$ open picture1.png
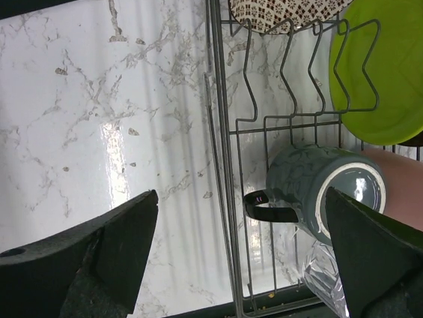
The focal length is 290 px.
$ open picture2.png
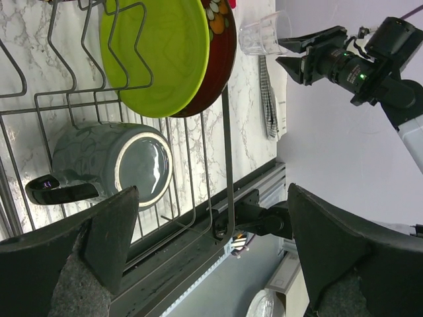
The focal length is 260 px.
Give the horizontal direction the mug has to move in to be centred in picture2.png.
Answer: Right
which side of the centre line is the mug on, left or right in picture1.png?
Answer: Right
